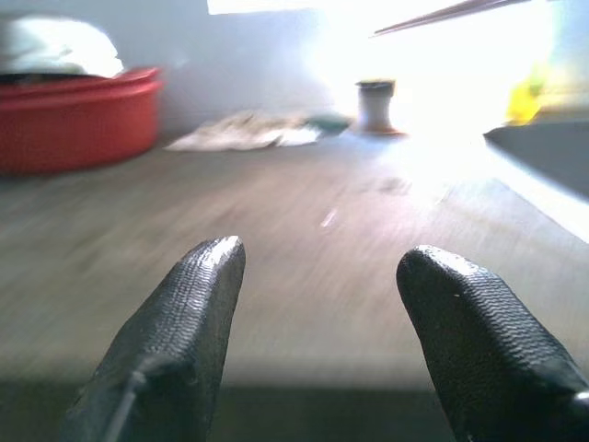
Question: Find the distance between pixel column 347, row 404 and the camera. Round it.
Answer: Around 15 centimetres

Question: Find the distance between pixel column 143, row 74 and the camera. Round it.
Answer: Around 49 centimetres

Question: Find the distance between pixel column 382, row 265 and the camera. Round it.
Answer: Around 22 centimetres

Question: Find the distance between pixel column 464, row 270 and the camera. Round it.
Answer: Around 8 centimetres

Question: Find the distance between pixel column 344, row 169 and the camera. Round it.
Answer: Around 40 centimetres

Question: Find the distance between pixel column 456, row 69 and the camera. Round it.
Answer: Around 61 centimetres

